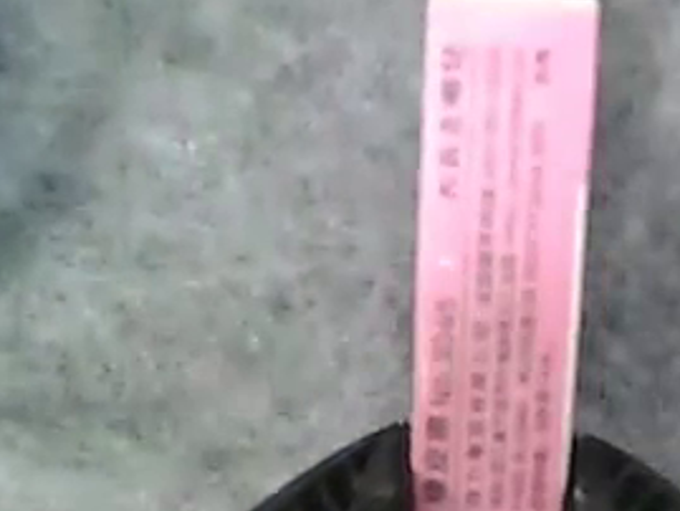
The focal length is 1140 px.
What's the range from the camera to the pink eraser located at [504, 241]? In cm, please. approximately 11.0 cm
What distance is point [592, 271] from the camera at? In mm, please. approximately 119 mm
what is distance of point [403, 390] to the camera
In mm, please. approximately 125 mm
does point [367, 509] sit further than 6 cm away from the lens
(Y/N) Y
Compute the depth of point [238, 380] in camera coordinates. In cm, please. approximately 12.9 cm
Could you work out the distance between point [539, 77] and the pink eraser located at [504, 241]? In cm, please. approximately 1.6 cm
